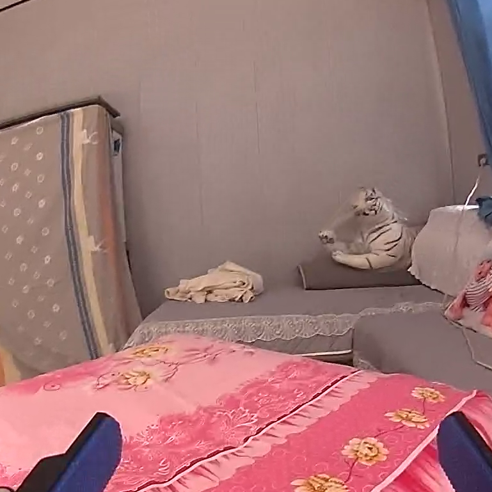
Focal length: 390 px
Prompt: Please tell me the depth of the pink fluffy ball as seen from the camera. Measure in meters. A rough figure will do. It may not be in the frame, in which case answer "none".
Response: none

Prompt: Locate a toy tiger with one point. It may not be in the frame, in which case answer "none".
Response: (368, 236)

